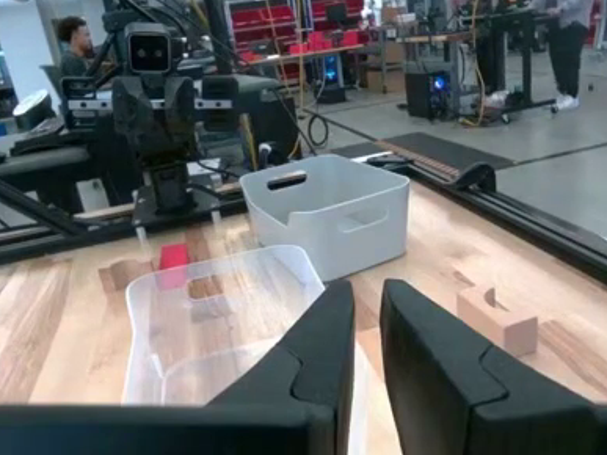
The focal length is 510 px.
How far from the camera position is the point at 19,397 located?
411 mm

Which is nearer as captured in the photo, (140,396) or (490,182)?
(140,396)

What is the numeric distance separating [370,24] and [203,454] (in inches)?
184.30

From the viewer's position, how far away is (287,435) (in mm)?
35

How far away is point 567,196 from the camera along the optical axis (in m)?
2.758

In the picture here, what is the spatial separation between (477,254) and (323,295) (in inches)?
18.27

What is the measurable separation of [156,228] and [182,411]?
2.342 feet

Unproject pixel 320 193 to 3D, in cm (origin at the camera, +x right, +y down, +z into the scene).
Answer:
(2.4, -4.6, 68.5)

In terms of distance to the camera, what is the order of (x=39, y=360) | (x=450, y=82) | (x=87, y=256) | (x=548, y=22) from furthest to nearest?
(x=450, y=82)
(x=548, y=22)
(x=87, y=256)
(x=39, y=360)

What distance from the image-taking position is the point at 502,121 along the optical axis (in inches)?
178.07

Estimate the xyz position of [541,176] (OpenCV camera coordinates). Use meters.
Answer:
(1.506, -0.322, 3.134)

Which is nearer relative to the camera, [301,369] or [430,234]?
[301,369]

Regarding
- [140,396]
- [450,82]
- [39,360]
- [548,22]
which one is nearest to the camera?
[140,396]

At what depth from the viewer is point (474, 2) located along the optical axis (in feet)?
13.353

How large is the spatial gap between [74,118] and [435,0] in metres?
4.430

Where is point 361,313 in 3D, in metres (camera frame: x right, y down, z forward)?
(0.052, 0.076, 0.454)

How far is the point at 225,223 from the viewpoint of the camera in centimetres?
73.0

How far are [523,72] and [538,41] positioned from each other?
30.8 centimetres

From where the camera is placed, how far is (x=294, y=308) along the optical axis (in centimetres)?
44.6

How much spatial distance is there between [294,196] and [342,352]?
603 millimetres

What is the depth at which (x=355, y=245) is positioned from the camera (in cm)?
51.1

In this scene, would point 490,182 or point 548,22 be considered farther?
point 548,22

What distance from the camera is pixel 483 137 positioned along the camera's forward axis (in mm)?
4102
